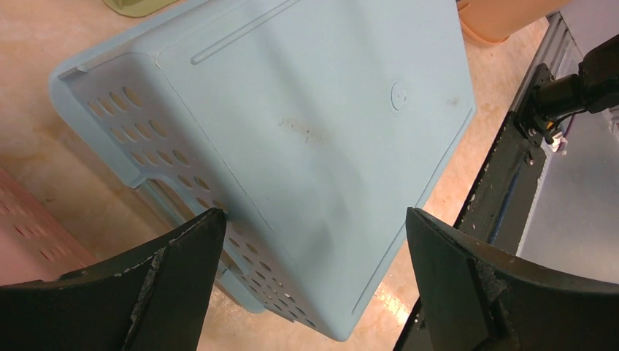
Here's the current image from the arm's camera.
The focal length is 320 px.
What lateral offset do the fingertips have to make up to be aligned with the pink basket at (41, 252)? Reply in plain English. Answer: 0.127 m to the left to line up with the pink basket at (41, 252).
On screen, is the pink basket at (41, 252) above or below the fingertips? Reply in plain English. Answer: The pink basket at (41, 252) appears below the fingertips in the picture.
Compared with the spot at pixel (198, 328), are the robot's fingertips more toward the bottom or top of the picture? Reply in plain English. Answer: The robot's fingertips are nearer the top of the picture than the spot at pixel (198, 328).
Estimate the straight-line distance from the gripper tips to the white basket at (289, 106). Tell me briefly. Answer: About 0.055 m.
